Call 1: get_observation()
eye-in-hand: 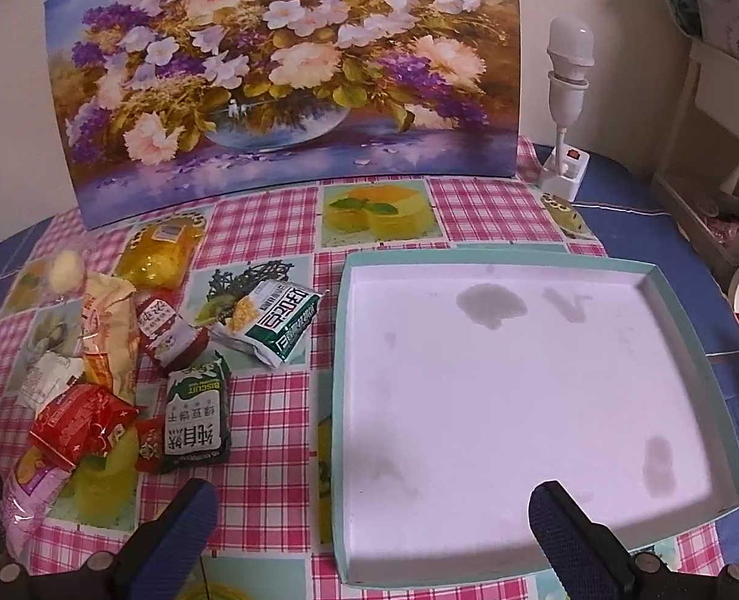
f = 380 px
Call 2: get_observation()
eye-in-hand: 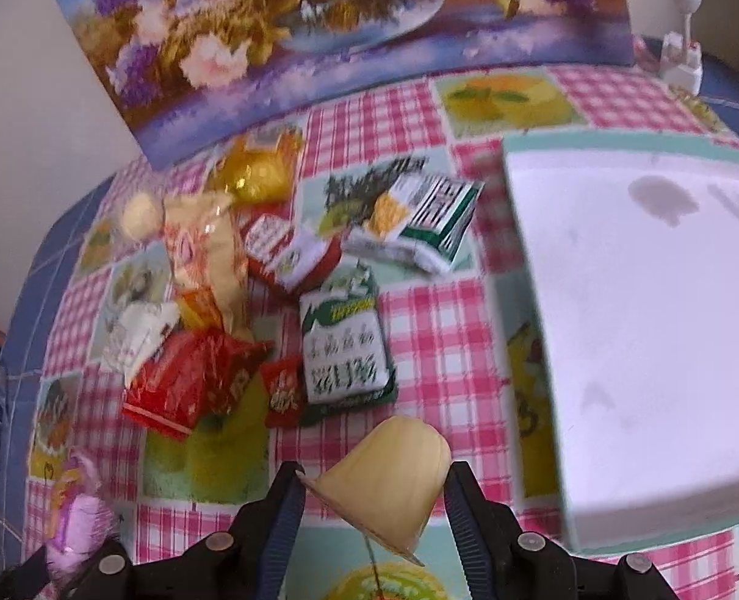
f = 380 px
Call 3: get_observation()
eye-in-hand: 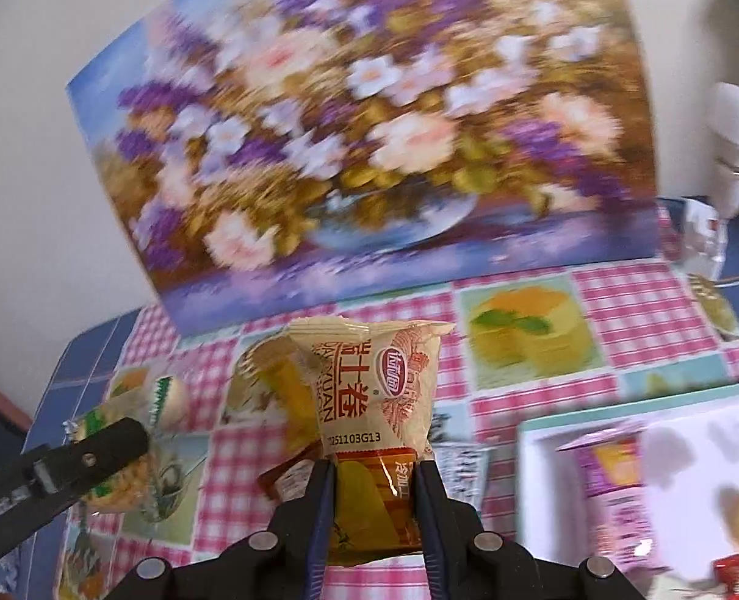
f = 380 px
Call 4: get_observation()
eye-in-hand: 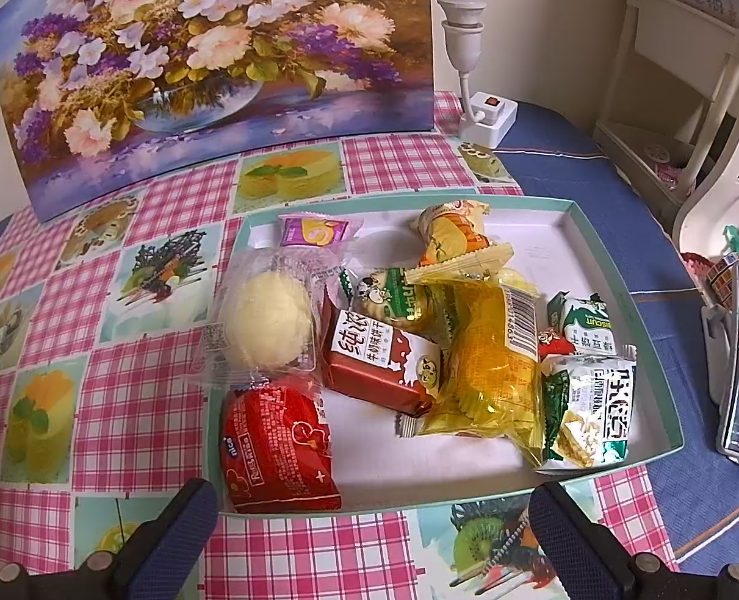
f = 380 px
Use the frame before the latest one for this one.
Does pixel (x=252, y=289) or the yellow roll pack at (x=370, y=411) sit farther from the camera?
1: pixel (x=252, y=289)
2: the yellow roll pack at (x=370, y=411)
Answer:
1
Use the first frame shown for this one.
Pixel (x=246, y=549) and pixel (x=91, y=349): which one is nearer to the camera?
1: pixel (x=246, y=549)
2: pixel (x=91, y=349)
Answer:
1
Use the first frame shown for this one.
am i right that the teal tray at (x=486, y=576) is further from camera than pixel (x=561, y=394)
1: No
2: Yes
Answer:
1
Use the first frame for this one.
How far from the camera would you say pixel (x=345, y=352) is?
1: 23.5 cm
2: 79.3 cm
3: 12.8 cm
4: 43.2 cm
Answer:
1
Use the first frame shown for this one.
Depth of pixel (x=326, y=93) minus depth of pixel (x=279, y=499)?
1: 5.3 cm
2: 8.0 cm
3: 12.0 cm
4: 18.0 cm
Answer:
4
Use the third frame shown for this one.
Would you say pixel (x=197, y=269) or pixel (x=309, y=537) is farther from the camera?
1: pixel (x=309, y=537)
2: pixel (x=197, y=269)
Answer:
2
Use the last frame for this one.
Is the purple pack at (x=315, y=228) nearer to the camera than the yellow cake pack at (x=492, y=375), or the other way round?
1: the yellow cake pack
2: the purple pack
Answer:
1
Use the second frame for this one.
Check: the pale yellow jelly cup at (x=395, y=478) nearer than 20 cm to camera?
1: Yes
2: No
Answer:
1
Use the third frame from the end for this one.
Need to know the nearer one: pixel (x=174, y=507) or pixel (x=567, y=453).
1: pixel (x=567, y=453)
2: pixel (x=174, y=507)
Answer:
1
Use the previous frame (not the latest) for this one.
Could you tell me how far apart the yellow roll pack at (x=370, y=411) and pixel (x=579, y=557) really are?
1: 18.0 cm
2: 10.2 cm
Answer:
1
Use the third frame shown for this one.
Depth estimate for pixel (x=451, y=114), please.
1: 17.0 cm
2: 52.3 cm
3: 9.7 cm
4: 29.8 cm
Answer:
4
